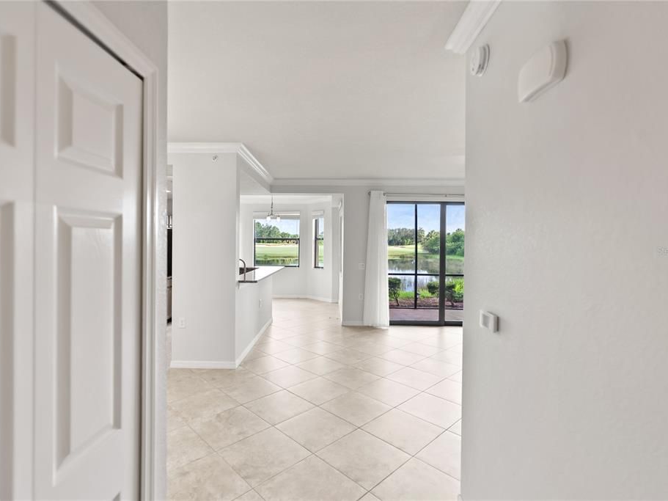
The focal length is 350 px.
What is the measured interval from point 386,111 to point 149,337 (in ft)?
7.80

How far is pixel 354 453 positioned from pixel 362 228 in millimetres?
4030

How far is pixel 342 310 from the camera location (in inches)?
240

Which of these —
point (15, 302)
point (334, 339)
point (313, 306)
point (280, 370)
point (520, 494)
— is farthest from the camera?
point (313, 306)

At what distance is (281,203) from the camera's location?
8977mm

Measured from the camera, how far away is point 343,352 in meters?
4.67

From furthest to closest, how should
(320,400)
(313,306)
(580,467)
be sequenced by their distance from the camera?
(313,306) → (320,400) → (580,467)

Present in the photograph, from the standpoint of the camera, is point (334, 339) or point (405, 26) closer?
point (405, 26)

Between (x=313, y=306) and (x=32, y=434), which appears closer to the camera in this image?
(x=32, y=434)

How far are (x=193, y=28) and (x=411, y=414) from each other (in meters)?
3.11

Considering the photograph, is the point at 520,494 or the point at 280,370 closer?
the point at 520,494

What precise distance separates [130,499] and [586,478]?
1.32m

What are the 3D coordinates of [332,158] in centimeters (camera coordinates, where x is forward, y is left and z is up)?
(440, 2, 116)

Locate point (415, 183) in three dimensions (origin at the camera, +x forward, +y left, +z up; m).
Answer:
(5.98, -1.38, 1.15)

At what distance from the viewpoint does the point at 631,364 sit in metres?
0.82

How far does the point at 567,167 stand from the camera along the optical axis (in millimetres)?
1051

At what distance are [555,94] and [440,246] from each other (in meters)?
5.24

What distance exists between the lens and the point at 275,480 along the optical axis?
209 cm

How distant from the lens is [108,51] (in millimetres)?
955

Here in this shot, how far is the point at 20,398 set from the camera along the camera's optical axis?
69cm

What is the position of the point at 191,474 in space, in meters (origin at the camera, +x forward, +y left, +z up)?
(2.13, 0.88, -1.38)

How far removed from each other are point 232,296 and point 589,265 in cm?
345

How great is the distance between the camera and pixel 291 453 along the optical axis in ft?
7.75
